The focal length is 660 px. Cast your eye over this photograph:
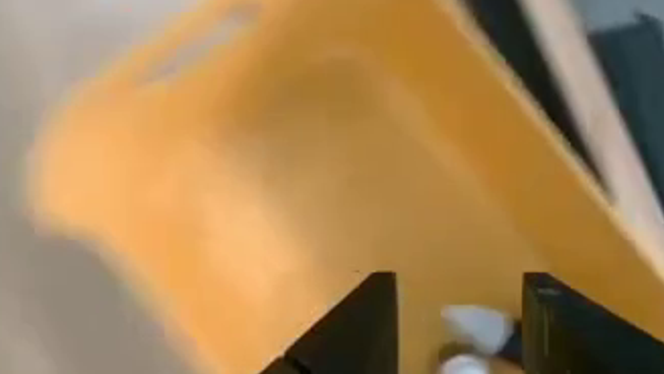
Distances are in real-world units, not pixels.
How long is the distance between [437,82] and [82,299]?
172 mm

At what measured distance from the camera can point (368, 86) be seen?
11.23 inches

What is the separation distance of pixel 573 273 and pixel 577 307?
189mm

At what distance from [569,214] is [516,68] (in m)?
0.077

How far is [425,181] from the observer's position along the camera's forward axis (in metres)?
0.281

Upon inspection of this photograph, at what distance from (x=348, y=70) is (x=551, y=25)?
0.308 ft

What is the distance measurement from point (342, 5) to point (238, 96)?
0.059 meters

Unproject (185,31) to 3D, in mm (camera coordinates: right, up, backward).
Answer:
(-46, 50, -218)

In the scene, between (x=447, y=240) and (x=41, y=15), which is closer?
(x=447, y=240)

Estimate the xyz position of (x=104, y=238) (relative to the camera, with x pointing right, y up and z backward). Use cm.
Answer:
(-7.8, -1.8, -23.7)

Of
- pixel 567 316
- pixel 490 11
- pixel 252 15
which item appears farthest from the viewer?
pixel 490 11

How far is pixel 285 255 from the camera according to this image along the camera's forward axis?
28.2 centimetres

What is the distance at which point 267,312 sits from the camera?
0.280 meters

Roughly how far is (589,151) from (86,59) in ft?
0.734

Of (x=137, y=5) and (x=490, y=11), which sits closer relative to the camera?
(x=490, y=11)

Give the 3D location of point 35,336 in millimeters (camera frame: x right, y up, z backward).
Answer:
(-122, -62, -286)

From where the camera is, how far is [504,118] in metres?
0.224

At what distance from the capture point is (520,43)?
274 mm

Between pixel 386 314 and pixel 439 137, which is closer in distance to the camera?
pixel 386 314

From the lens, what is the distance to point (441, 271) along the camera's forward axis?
27.7 cm

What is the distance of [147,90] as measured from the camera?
0.232 meters

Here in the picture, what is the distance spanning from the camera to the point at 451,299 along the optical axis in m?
0.276

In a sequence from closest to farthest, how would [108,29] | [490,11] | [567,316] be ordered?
1. [567,316]
2. [490,11]
3. [108,29]
